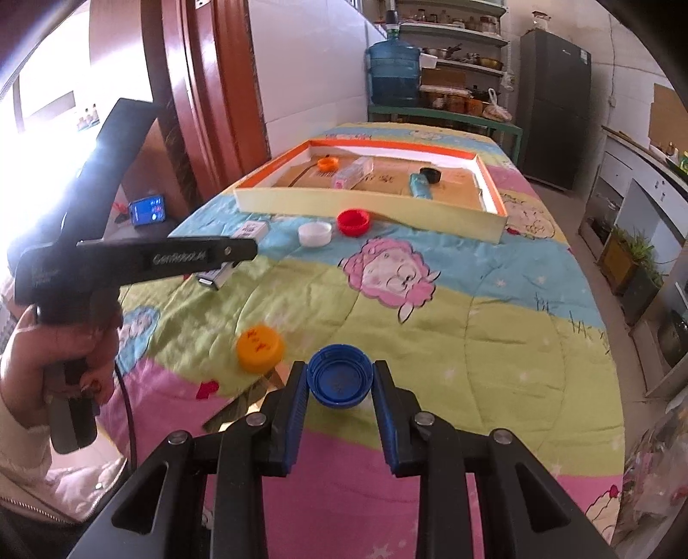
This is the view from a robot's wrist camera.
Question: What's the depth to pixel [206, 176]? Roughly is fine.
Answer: Roughly 44 cm

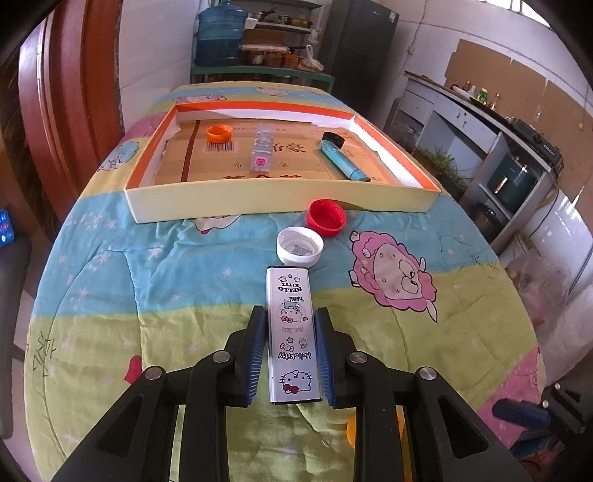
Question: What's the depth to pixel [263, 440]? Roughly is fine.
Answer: Roughly 8 cm

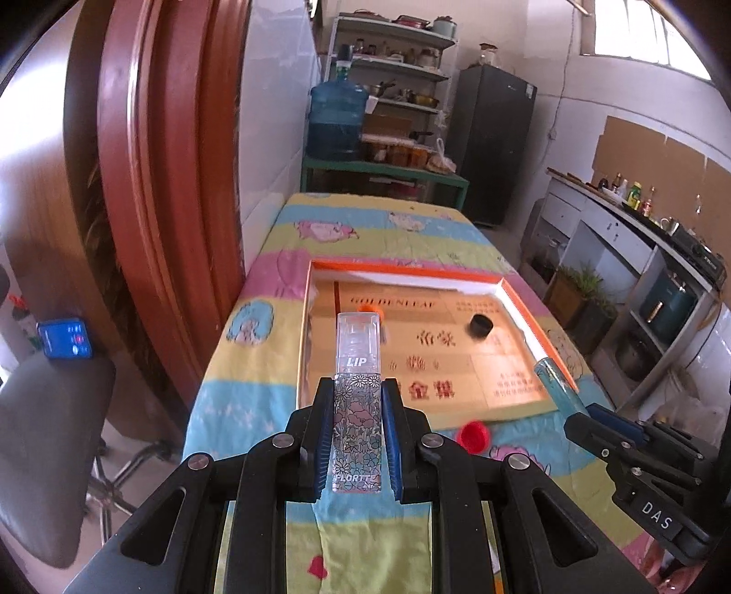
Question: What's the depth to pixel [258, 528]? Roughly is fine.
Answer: Roughly 5 cm

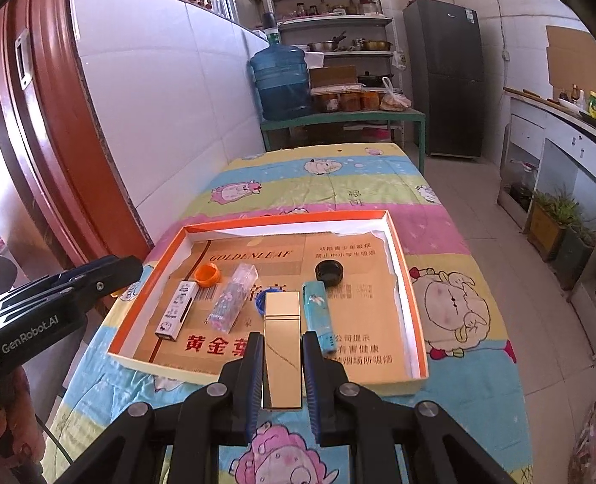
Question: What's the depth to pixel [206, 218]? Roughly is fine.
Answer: Roughly 46 cm

